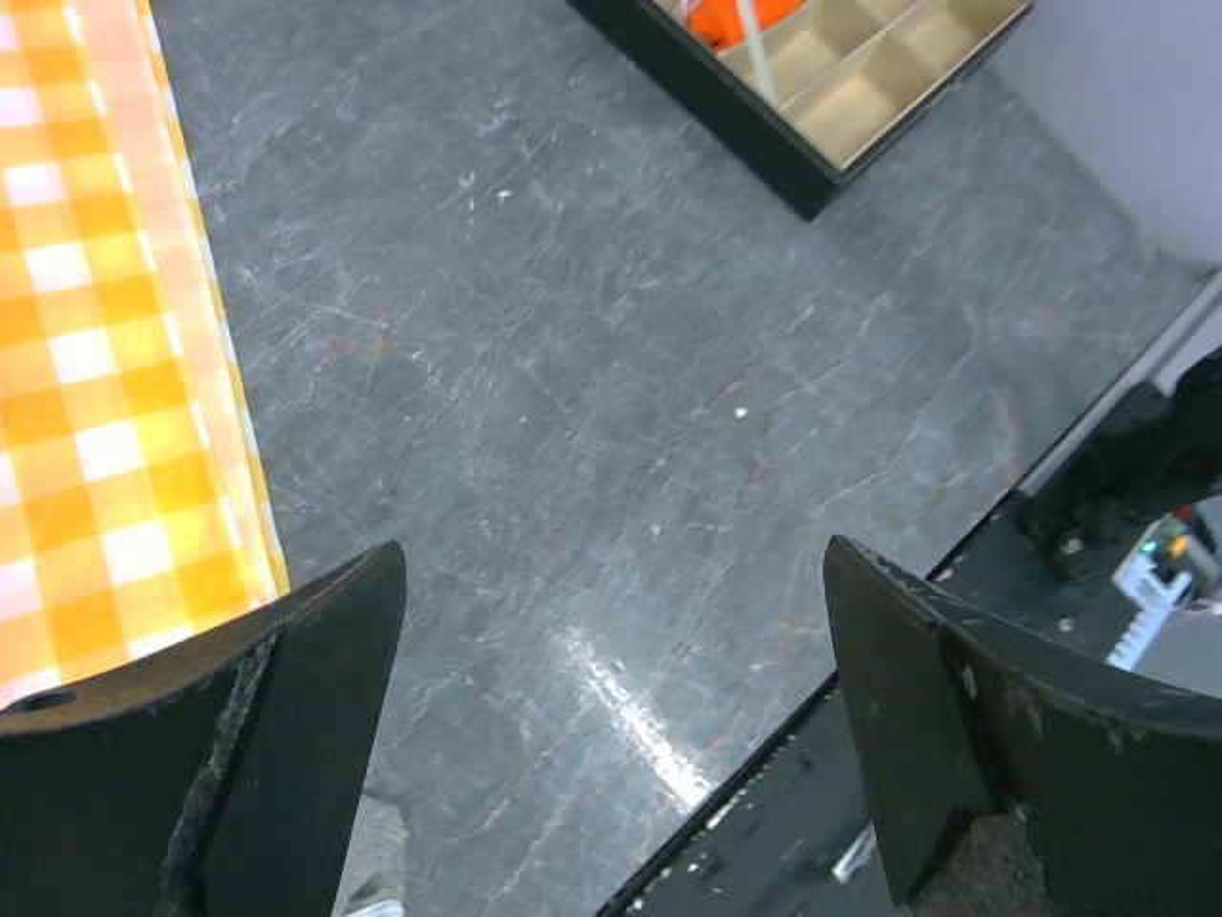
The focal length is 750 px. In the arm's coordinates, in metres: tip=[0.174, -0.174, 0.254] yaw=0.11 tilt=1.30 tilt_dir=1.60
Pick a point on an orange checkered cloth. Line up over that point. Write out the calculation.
Orange checkered cloth: at (138, 533)
Where the gripper would land: (481, 692)
Error right in the image ≈ -0.162 m
Error up in the image ≈ 0.064 m
Image right, in the arm's axes = (cos(yaw), sin(yaw)) = (cos(0.11), sin(0.11)) = (0.994, 0.110)
Image up, in the arm's axes = (-sin(yaw), cos(yaw)) = (-0.110, 0.994)
Move = error right * image right + error up * image up = -0.162 * (0.994, 0.110) + 0.064 * (-0.110, 0.994) = (-0.168, 0.046) m
Goal = tip + move = (0.174, -0.174) + (-0.168, 0.046) = (0.006, -0.128) m
Distance to move = sqrt((-0.168)^2 + 0.046^2) = 0.174 m
Lined up before the move (within 0.02 m)? 0.174 >= 0.02, so no
